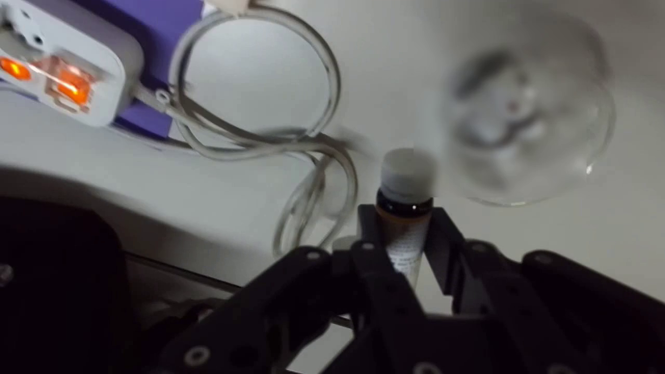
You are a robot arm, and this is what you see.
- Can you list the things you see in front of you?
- I see a small bottle with a white cap, a looped pale cable, a white power strip with orange lights, a blurry clear rounded object, a purple item and something black.
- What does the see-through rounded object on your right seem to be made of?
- It seems to be made of clear glass or plastic.
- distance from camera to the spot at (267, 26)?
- 0.302 m
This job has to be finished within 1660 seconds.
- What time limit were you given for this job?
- 1660 seconds
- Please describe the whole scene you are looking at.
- A pale surface is seen from above, with black gripper fingers around a small white-capped bottle near the middle. A looped light grey cable and a white electrical unit with glowing orange parts are at the upper left, beside something purple. A clear, blurry rounded object is on the right, and a dark shape fills the lower left.
